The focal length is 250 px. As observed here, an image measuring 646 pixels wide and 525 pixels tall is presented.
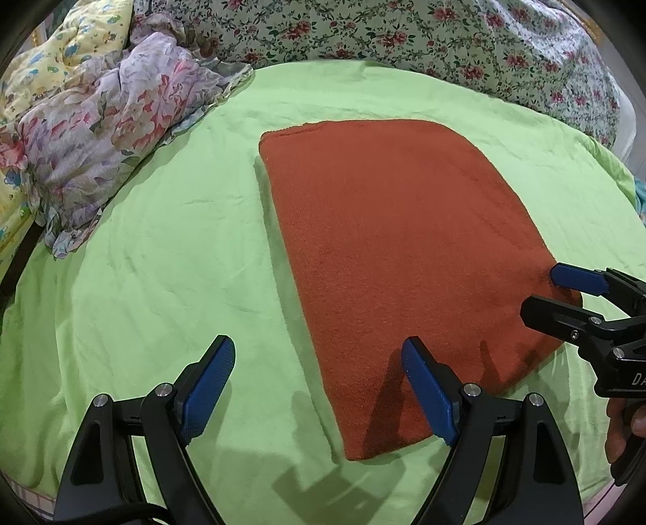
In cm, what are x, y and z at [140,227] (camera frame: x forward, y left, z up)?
(24.3, 21.9, 5.1)

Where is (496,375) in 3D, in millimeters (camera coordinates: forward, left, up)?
(122, -115, -69)

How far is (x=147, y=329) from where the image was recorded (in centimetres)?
17.9

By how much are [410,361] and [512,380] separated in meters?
0.098

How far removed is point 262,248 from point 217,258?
0.043 m

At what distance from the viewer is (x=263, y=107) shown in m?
0.323

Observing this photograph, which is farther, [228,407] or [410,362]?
[228,407]

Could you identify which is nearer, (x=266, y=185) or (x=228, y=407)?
(x=228, y=407)

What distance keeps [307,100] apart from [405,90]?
17.2 centimetres

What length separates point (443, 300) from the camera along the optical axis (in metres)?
0.144

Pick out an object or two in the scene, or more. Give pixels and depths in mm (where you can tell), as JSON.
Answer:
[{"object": "lime-green bed sheet", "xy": [162, 242], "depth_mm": 225}, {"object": "crumpled lilac floral cloth", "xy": [109, 133]}, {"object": "folded rust-orange terry towel", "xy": [396, 250], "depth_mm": 166}]

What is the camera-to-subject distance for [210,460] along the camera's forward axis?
12.9 cm

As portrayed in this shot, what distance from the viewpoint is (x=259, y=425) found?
144 mm

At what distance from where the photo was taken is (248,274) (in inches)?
7.90

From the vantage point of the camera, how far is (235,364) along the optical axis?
0.165m

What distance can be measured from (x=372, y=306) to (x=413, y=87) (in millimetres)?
406

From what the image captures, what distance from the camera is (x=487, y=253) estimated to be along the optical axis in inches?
5.99

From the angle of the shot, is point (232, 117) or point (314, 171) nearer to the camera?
point (314, 171)
